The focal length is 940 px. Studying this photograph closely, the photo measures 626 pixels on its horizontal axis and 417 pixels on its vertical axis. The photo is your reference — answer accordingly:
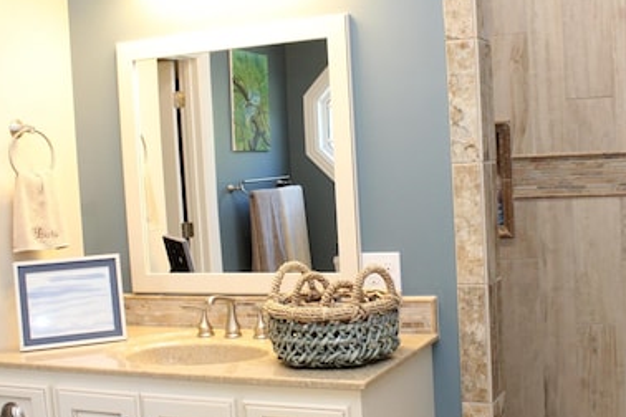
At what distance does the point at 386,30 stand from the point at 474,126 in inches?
14.4

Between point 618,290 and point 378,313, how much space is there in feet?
5.67

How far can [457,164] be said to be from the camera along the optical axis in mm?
2486

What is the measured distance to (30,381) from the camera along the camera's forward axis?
8.49 ft

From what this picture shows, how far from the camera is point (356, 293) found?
7.44 ft

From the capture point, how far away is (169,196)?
9.58ft

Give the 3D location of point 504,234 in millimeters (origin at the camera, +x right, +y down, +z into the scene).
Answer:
(767, 103, 3732)

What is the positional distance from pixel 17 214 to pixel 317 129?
91cm

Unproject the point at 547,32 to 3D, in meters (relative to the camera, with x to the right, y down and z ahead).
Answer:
(0.92, -0.69, 3.66)

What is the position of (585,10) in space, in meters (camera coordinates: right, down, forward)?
(1.06, -0.77, 3.60)

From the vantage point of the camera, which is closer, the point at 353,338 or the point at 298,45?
the point at 353,338

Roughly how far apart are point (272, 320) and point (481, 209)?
63 cm

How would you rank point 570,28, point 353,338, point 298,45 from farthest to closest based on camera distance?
point 570,28 → point 298,45 → point 353,338

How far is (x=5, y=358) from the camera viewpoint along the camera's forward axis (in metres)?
2.65

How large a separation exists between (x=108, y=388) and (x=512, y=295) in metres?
1.87

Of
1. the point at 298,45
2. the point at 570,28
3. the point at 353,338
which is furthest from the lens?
the point at 570,28

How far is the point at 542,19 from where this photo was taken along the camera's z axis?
3.66m

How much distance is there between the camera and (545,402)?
148 inches

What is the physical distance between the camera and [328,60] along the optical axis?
262cm

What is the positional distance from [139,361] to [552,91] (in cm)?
196

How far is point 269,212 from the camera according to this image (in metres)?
2.74

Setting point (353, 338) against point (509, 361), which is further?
point (509, 361)

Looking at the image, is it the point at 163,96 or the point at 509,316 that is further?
the point at 509,316
